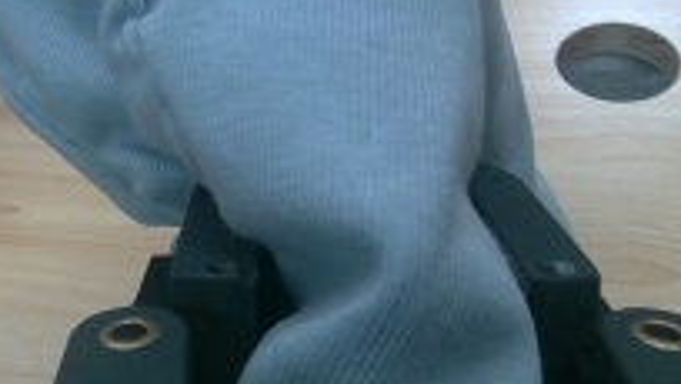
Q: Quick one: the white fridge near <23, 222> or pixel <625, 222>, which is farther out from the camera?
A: I don't see a white fridge.
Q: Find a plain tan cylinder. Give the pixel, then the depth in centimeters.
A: I'd need a view that shows the plain tan cylinder, and this one doesn't.
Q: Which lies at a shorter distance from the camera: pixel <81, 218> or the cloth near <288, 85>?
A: The cloth near <288, 85> is closer.
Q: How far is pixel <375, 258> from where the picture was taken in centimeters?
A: Roughly 6.8 centimetres.
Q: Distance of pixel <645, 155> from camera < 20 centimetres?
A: No
